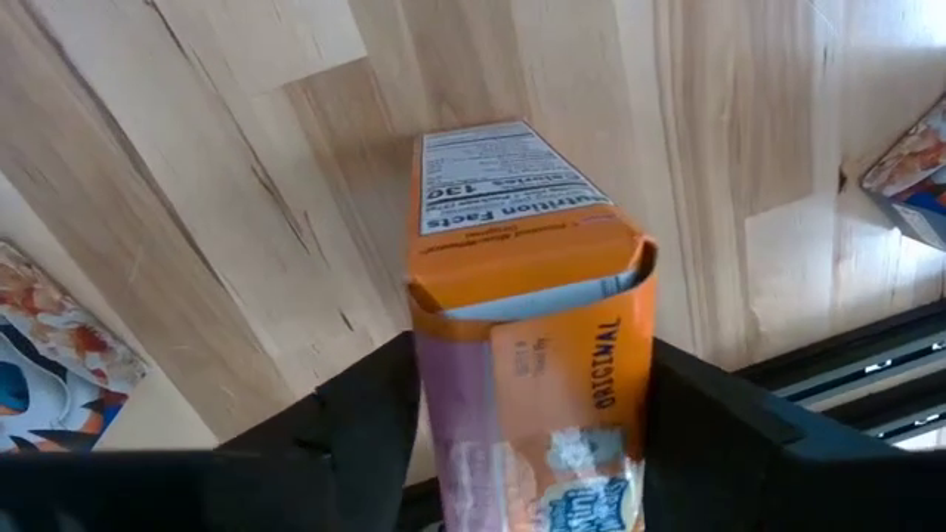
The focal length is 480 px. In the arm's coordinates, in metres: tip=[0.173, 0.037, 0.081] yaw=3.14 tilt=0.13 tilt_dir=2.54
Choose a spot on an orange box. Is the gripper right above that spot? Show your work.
Orange box: at (534, 260)
Going straight down, the gripper lands at: (528, 347)
Offset right in the image ≈ -0.005 m
Offset up in the image ≈ 0.033 m
Image right, in the arm's axes = (cos(yaw), sin(yaw)) = (cos(3.14), sin(3.14)) = (-1.000, 0.002)
Image up, in the arm's axes = (-sin(yaw), cos(yaw)) = (-0.002, -1.000)
Move = offset right * image right + offset up * image up = -0.005 * (-1.000, 0.002) + 0.033 * (-0.002, -1.000) = (0.005, -0.033) m
New position = tip + move = (0.173, 0.037) + (0.005, -0.033) = (0.178, 0.004) m
Distance to move = sqrt(0.005^2 + (-0.033)^2) = 0.033 m
Lined up (within 0.02 m)? 0.033 >= 0.02, so no
